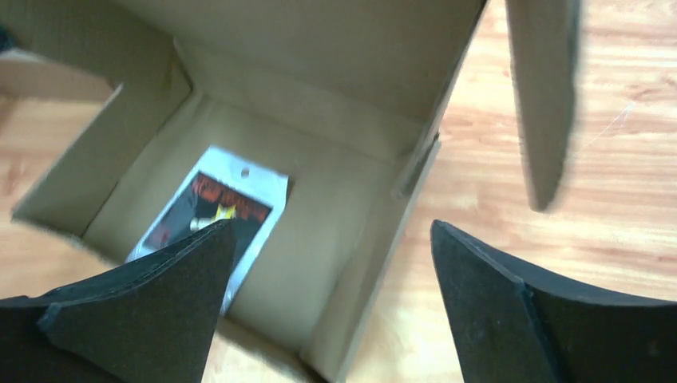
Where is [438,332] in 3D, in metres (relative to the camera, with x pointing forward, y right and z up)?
(0.255, 0.078, -0.107)

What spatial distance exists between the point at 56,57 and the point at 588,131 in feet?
1.426

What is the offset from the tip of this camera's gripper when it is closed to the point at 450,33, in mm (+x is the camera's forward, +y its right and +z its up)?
(16, 62, 94)

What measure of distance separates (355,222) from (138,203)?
7.70 inches

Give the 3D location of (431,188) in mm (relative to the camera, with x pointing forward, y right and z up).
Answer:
(304, 85, 1)

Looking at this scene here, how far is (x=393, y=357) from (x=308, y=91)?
8.47 inches

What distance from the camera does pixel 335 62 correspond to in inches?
8.96

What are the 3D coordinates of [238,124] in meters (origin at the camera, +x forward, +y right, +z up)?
(0.338, -0.095, 0.064)

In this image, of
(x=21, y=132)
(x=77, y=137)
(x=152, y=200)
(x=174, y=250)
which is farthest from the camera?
(x=21, y=132)

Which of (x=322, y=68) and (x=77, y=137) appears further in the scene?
(x=77, y=137)

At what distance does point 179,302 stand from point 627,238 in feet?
1.112

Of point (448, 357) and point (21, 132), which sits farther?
point (21, 132)

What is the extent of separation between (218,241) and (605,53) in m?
0.437

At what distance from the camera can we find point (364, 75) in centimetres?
22.9

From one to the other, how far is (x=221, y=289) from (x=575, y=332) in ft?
0.378

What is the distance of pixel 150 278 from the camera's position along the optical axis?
0.086 meters

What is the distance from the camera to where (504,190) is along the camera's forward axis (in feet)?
0.987

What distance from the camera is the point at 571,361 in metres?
0.064

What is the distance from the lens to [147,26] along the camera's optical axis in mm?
276

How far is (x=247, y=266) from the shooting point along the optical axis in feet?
0.915

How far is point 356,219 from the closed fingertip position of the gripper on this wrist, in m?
0.147

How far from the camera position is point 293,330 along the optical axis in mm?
258

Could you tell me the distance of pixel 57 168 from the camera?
0.837 feet

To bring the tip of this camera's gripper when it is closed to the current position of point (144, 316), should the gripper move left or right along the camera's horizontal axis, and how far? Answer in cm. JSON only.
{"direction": "left", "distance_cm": 4.0}

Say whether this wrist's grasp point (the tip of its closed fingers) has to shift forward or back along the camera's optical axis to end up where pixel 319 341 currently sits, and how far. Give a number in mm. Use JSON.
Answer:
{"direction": "forward", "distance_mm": 104}

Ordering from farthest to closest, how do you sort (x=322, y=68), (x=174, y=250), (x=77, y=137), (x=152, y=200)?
(x=152, y=200), (x=77, y=137), (x=322, y=68), (x=174, y=250)

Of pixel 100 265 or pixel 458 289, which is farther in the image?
pixel 100 265
